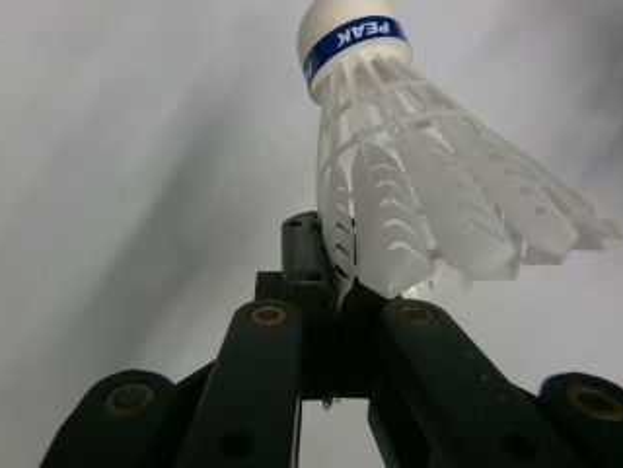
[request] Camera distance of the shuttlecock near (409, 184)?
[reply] 9.0 cm
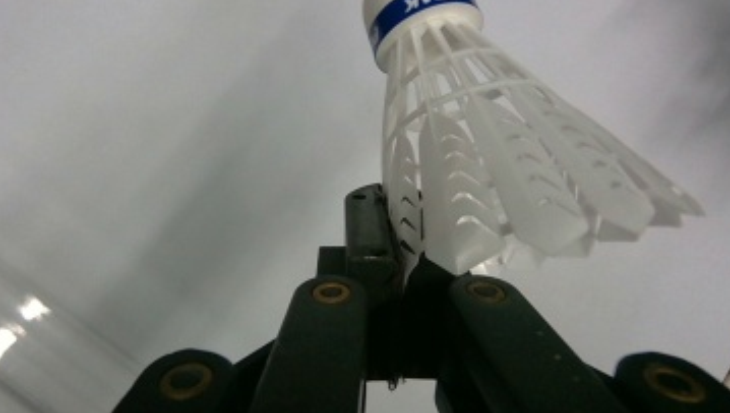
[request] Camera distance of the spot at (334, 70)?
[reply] 25.0 cm
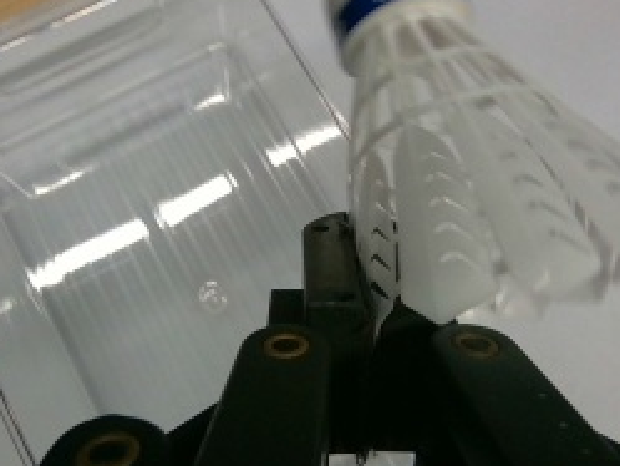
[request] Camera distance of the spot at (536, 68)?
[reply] 31.4 cm
